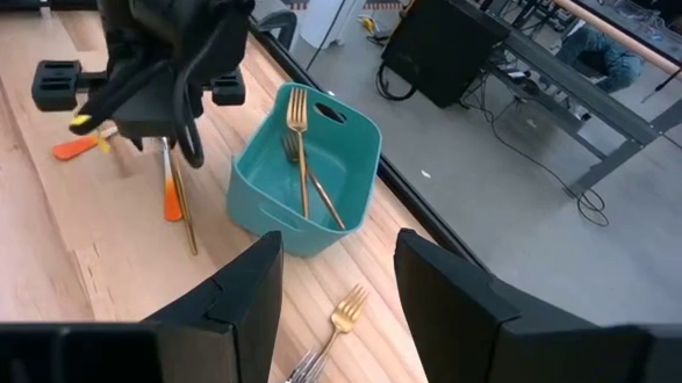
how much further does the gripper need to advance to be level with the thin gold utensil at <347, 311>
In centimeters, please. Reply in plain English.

Approximately 22.2 centimeters.

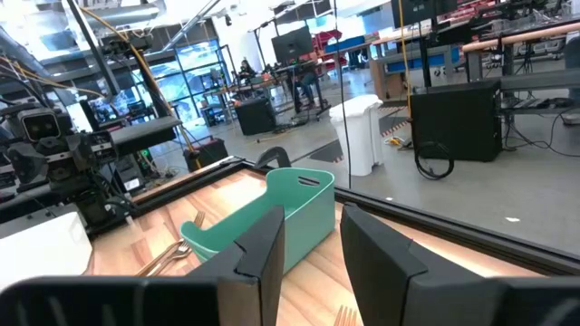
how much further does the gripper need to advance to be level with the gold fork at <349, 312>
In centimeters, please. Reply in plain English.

Approximately 12.8 centimeters.

